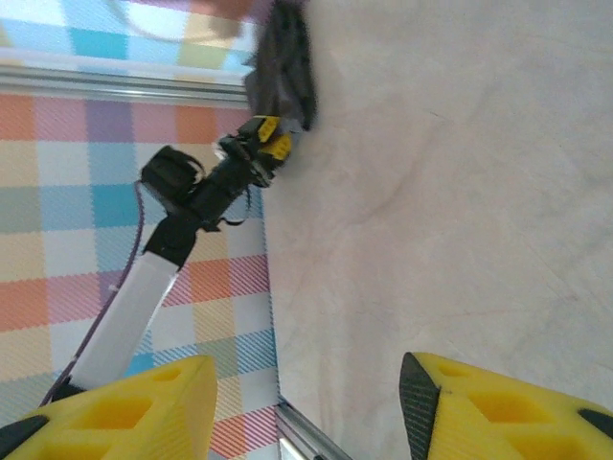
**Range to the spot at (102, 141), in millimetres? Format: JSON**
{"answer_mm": 756}

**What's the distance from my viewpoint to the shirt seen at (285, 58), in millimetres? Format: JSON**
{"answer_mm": 578}

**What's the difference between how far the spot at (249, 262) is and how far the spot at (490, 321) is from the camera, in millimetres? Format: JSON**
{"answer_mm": 544}

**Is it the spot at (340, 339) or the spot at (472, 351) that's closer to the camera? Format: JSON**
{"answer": "spot at (472, 351)"}

